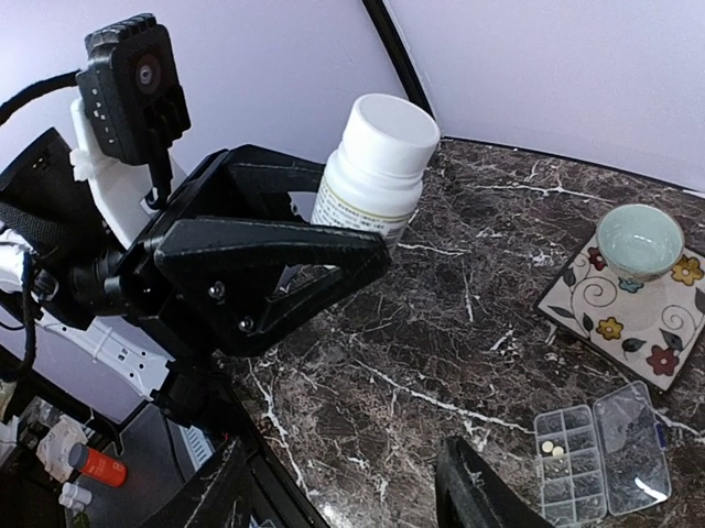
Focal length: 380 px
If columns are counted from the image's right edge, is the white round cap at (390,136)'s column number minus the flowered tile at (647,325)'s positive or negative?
positive
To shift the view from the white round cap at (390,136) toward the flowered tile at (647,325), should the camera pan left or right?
right
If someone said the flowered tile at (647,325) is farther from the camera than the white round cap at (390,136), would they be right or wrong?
right
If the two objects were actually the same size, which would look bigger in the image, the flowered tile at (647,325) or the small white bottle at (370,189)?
the small white bottle
